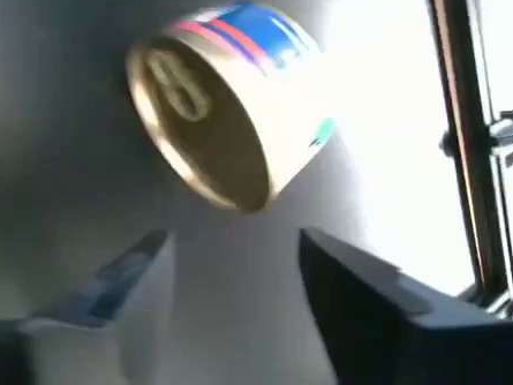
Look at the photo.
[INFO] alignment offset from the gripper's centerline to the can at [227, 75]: 0.2 centimeters to the left, then 4.4 centimeters up.
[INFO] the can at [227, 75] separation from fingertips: 5.8 centimeters.
